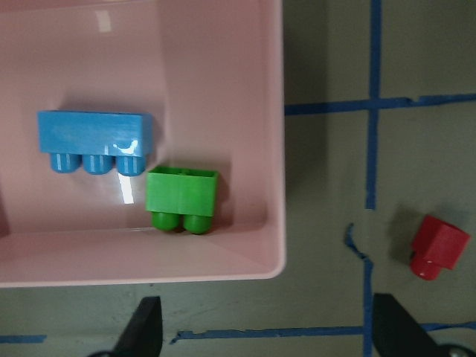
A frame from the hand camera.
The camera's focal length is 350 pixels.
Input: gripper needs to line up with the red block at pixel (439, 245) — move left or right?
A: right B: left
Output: A
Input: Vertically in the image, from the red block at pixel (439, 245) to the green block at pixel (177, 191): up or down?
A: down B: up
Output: B
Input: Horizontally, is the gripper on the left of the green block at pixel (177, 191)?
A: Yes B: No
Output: B
